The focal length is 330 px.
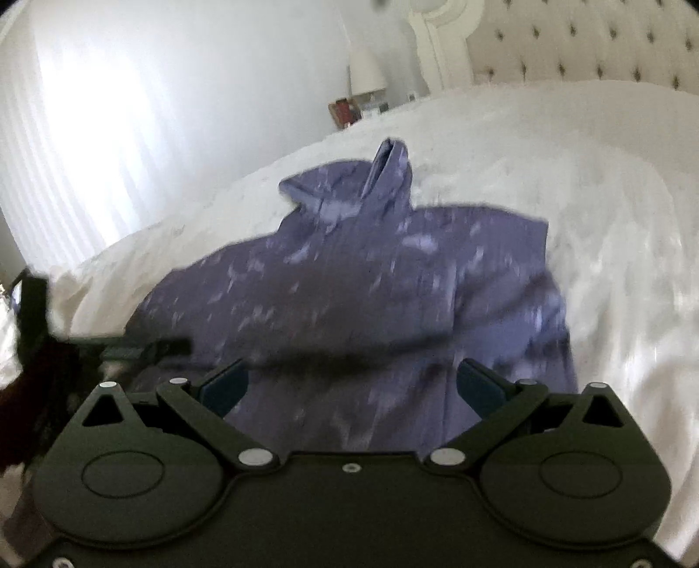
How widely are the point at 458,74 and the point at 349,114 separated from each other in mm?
560

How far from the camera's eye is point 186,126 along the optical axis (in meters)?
1.17

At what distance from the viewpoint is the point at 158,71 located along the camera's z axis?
972mm

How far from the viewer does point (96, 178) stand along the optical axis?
1006 millimetres

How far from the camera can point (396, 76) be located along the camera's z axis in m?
1.40

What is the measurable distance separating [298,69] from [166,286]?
1472mm

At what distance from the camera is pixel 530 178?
0.40 meters

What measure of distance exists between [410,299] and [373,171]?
24.6 centimetres

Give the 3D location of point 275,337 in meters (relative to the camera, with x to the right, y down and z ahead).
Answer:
(-0.068, 0.041, 0.274)

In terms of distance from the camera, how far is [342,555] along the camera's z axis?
0.116 ft

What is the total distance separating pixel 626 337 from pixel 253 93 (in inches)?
64.08

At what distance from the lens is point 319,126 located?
5.100 feet

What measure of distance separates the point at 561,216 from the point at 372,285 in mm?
231

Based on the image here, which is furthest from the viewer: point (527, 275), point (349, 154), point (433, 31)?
point (433, 31)

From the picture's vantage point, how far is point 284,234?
431 millimetres

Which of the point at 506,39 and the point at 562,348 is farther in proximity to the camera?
the point at 506,39

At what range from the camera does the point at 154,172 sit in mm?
1156

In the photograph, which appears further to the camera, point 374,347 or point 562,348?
point 374,347

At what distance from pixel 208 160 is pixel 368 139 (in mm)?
882

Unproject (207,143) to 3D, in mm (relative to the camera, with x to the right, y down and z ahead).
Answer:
(-664, -666, 1259)

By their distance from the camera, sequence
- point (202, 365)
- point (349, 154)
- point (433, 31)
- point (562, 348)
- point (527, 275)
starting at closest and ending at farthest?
point (562, 348)
point (527, 275)
point (202, 365)
point (349, 154)
point (433, 31)

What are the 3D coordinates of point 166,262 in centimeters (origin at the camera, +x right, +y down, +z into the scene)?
(-33.9, -5.1, 51.8)
